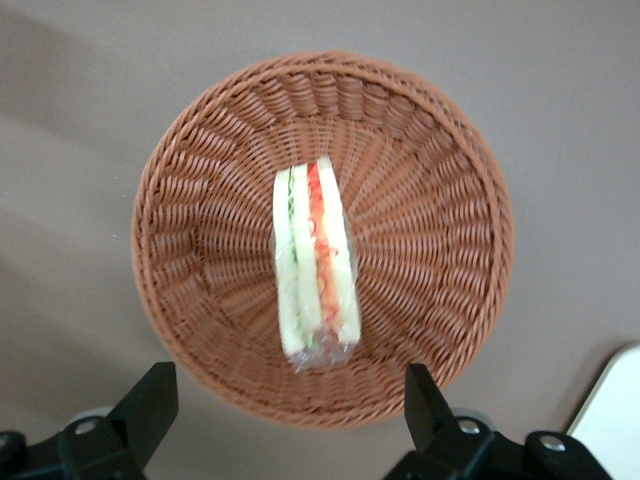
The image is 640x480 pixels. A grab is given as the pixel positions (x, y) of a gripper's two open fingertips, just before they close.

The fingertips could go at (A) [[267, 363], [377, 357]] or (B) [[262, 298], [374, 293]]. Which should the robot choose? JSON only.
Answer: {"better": "B", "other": "off_balance"}

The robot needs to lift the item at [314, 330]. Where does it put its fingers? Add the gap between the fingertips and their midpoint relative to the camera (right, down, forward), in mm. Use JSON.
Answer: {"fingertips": [[261, 264], [365, 246]], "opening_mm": 72, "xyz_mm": [-7, 7, 265]}

